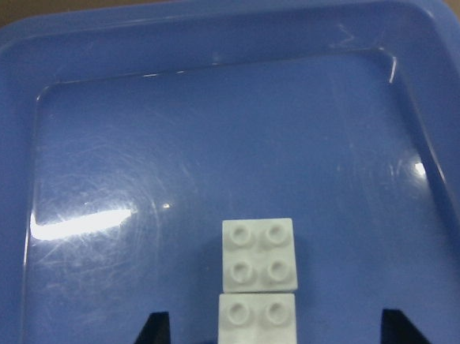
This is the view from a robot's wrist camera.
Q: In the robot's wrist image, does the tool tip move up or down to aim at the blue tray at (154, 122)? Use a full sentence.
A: The gripper, to aim squarely at the blue tray at (154, 122), must move in the image up.
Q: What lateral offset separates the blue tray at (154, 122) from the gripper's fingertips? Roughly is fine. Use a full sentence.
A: The side offset from the fingertips to the blue tray at (154, 122) works out to 6 cm left.
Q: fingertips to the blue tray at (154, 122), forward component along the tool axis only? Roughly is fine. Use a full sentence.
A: Moving straight along its axis, the tool tip reaches the level of the blue tray at (154, 122) after 6 cm.
